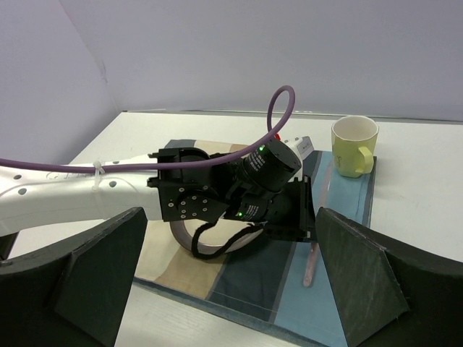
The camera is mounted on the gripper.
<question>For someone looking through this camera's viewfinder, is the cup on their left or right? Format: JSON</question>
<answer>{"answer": "right"}</answer>
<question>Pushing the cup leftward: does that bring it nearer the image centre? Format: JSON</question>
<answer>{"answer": "yes"}</answer>
